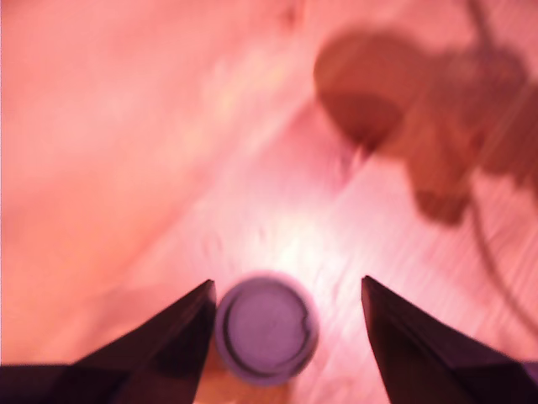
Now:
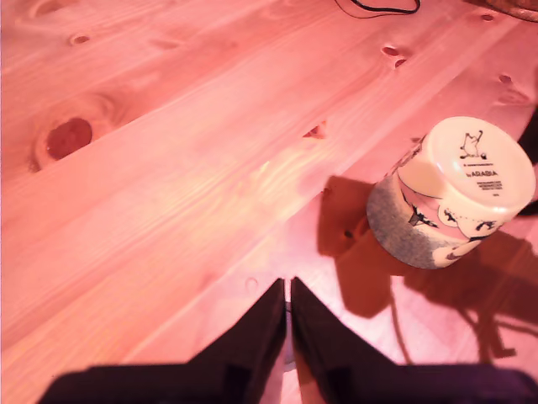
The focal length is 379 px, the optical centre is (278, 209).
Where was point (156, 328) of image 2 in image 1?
[61, 321]
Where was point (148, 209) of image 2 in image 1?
[35, 135]
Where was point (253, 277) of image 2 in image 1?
[212, 229]
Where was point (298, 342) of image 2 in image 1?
on the gripper
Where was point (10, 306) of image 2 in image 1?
out of view
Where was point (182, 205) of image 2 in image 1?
[93, 126]
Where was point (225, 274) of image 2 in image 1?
[169, 228]
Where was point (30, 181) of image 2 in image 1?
out of view
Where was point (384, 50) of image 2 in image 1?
out of view
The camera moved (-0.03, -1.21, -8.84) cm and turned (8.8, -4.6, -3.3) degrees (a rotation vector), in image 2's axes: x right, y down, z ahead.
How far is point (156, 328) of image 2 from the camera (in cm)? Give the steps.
Same point in image 1: (61, 321)
Lens distortion: small
Without the rotation = (61, 321) rotated by (-8.8, 4.6, 3.3) degrees = (81, 369)
Disparity in x = 81 - 156 = -75 px
Pixels from centre = 81 - 278 = -197 px
Depth = (focal length × move right - pixels from centre × move ahead) / disparity = (379 × (-0.03) - (-197) × (-8.84)) / (-75) = (-11.37 - 1741.48) / (-75) = -1752.85 / (-75) = 23.4 cm
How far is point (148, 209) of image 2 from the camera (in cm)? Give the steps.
Same point in image 1: (35, 135)
Lens distortion: small
Without the rotation = (35, 135) rotated by (-8.8, 4.6, 3.3) degrees = (83, 184)
Disparity in x = 83 - 148 = -65 px
Pixels from centre = 83 - 278 = -195 px
Depth = (focal length × move right - pixels from centre × move ahead) / disparity = (379 × (-0.03) - (-195) × (-8.84)) / (-65) = (-11.37 - 1723.8) / (-65) = -1735.17 / (-65) = 26.7 cm
